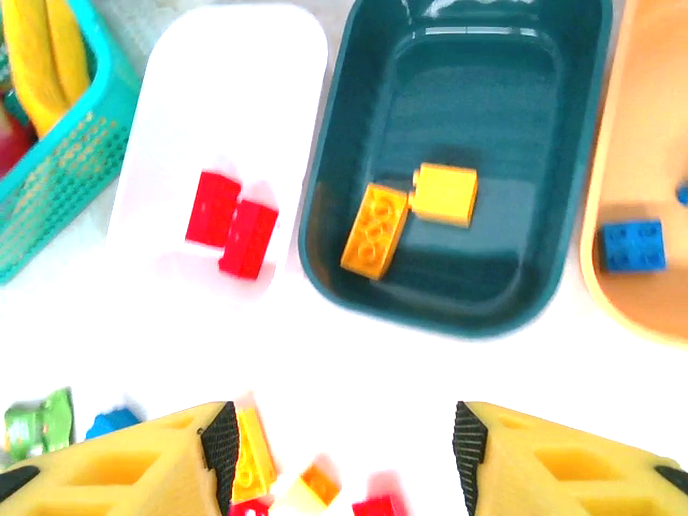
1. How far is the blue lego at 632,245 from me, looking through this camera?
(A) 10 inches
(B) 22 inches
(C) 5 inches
A
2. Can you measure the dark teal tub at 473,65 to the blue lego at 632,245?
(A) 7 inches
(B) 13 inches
A
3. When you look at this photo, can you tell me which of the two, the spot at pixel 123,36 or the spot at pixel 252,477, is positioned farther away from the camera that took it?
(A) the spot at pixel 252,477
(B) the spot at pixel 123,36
B
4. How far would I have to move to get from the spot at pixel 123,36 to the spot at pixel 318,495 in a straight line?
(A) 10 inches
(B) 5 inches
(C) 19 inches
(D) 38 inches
C
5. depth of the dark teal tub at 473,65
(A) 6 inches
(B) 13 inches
B
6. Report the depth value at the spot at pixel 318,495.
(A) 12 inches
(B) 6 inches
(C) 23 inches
A
